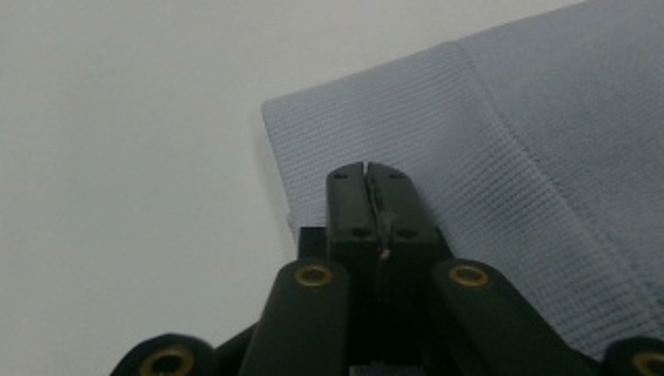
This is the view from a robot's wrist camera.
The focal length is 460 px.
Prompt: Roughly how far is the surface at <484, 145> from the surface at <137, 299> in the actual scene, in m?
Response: 0.097 m.

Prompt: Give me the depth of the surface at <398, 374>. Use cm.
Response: 8.5 cm.

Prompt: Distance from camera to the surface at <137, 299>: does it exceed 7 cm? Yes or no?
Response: Yes.

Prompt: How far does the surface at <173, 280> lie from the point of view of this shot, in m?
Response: 0.123 m.

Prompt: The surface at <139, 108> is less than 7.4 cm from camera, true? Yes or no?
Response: No.

